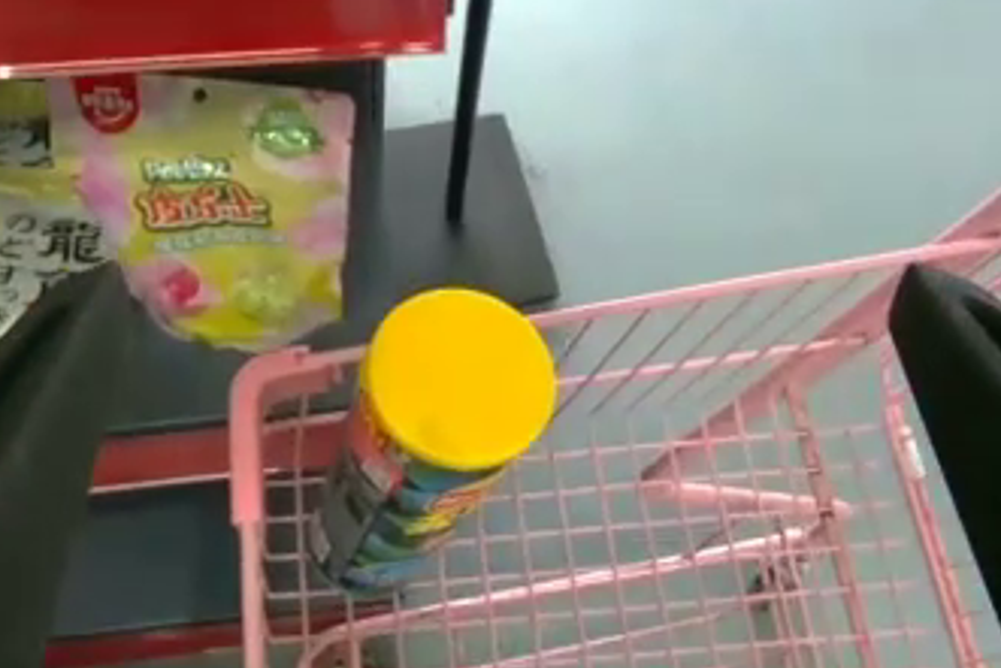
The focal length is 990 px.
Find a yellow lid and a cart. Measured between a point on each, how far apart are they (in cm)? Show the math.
Yellow lid: at (455, 361), depth ≈ 34.3 cm
Cart: at (684, 663), depth ≈ 105.7 cm
Difference across the image ≈ 43.0 cm
Depth difference = 105.7 − 34.3 = 71.4 cm
Straight-line distance = √(difference across the image² + depth difference²) = √(43.0² + 71.4²) = 83.3 cm
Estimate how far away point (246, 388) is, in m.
0.433
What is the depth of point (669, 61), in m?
1.492
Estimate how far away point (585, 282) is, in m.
1.361
